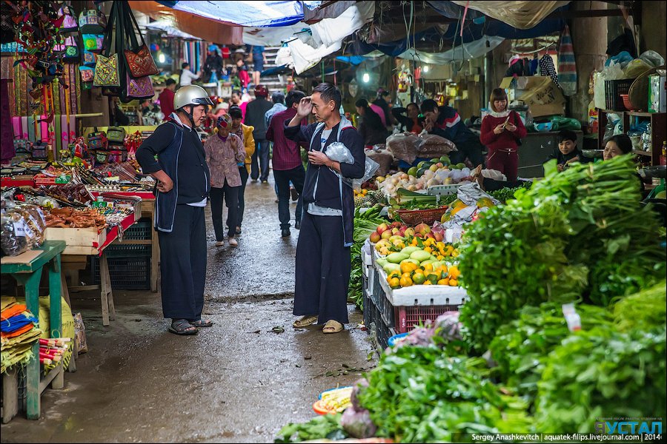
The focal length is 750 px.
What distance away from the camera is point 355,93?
22.1 metres

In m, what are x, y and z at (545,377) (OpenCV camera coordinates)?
(0.84, 0.62, 2.96)

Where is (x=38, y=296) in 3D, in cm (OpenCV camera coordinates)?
(-187, 47, 473)

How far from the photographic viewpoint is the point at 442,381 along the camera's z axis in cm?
332

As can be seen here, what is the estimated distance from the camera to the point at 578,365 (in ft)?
9.45

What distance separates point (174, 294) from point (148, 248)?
1752 mm

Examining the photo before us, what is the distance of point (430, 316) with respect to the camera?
5066 millimetres

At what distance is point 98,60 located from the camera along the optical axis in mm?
9156

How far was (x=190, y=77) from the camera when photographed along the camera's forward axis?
23312 millimetres

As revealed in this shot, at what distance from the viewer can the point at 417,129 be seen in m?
13.4

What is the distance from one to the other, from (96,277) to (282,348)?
3027 mm

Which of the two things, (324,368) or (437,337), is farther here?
(324,368)

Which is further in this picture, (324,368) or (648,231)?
(324,368)

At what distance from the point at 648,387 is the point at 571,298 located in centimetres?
72

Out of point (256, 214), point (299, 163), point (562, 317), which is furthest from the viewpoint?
point (256, 214)

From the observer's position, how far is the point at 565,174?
12.4ft

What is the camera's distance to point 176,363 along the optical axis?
5.70 m

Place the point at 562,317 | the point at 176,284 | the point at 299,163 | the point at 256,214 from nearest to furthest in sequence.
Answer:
the point at 562,317 < the point at 176,284 < the point at 299,163 < the point at 256,214

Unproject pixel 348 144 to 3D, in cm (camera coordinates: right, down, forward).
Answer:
(13, -64, 621)

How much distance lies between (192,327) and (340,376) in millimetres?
1671

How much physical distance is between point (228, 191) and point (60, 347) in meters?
5.75

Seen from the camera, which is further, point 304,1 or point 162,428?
point 304,1

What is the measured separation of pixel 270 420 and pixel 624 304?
227 cm
